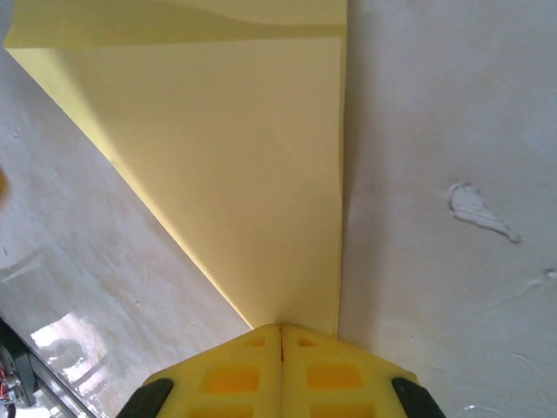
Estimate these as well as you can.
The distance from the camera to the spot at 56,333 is 0.213 metres.
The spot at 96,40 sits 0.089 metres from the camera.
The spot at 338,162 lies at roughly 0.066 metres from the camera.
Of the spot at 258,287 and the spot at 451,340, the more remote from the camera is the spot at 258,287.
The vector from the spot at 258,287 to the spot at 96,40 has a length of 0.078 metres.
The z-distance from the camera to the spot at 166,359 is 0.138 metres.
